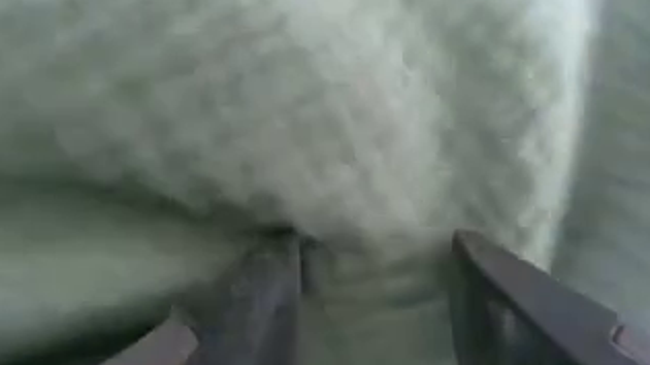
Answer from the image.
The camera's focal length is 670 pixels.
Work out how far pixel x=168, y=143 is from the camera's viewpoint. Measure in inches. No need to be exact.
I'd say 4 inches.

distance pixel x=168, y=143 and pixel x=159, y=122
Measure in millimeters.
Looks like 3 millimeters.

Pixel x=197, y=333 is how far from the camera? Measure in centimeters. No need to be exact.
Around 7 centimeters.

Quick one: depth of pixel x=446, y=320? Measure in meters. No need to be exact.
Pixel x=446, y=320 sits about 0.11 meters away.

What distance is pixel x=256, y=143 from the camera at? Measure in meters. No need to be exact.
Estimated at 0.09 meters.

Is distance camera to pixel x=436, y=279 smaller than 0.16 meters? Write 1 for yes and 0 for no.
1

